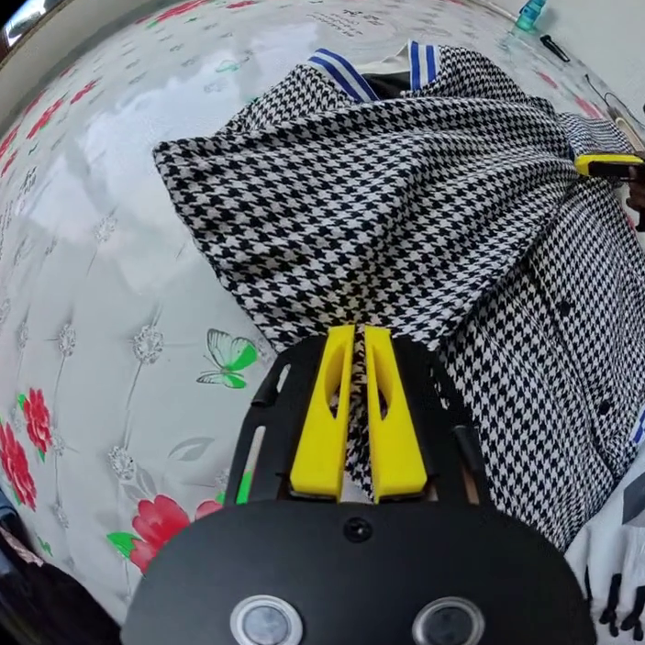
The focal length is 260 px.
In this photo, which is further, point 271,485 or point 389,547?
point 271,485

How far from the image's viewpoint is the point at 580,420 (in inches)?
6.14

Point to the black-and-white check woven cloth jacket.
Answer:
(397, 194)

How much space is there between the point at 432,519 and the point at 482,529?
1.2cm

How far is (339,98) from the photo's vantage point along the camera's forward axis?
20.4 cm

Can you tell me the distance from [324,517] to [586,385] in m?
0.286

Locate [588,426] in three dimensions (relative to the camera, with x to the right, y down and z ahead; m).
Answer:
(0.261, 0.105, 0.152)

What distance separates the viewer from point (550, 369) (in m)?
0.166

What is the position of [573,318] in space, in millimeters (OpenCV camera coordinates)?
(240, -6, 171)

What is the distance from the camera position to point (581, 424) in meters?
0.155

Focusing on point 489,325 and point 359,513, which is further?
point 489,325

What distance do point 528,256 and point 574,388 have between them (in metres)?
0.137

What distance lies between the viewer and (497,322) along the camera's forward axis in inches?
6.89

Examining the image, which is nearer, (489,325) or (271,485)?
(271,485)

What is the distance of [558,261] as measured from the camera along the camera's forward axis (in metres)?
0.179

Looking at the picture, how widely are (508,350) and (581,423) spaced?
129mm

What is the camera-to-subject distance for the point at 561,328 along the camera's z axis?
174 mm

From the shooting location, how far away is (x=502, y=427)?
16.2 cm
